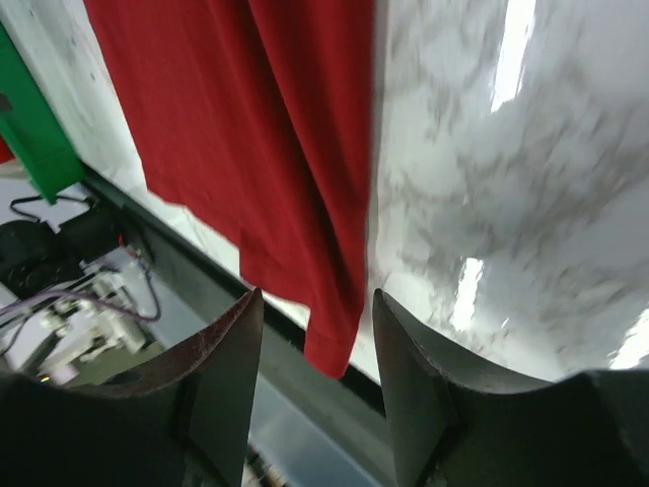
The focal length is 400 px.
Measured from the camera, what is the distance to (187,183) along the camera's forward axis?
26.9 centimetres

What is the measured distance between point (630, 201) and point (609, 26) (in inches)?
1.51

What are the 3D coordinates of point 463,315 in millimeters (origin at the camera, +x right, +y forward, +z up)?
(54, 152, -27)

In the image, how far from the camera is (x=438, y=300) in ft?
0.520

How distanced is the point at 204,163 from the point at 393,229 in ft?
0.439

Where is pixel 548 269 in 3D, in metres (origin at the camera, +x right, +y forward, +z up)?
(0.066, 0.116, -0.007)

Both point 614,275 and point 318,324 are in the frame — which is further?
point 318,324

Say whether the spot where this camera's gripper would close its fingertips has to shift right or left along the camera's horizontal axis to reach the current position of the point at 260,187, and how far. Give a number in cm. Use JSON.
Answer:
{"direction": "left", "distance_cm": 2.8}

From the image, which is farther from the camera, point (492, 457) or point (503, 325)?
point (503, 325)

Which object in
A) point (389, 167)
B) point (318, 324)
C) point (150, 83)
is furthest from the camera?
point (150, 83)

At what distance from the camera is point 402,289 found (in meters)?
0.172

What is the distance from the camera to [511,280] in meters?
0.127

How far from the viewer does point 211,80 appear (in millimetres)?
173

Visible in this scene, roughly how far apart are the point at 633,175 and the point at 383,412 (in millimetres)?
209

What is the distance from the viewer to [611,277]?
10.3cm

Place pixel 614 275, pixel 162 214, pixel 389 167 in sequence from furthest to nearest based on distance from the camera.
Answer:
pixel 162 214 > pixel 389 167 > pixel 614 275

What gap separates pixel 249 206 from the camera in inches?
8.10

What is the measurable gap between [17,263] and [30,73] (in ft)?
0.732

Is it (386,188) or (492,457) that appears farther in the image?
(386,188)

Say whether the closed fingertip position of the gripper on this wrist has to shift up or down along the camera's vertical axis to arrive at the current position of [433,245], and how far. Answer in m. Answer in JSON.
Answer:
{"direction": "up", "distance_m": 0.021}

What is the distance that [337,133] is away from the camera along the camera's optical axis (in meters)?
0.135

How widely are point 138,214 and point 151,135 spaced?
22.2 centimetres

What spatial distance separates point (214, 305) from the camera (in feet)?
1.356

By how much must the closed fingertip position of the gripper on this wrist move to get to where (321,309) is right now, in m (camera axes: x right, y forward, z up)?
(0.002, 0.032, -0.009)

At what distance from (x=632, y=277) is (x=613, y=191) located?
0.024m

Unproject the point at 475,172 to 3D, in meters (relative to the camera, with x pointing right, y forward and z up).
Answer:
(0.045, 0.116, 0.021)

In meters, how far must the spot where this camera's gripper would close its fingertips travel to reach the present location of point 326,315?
0.034
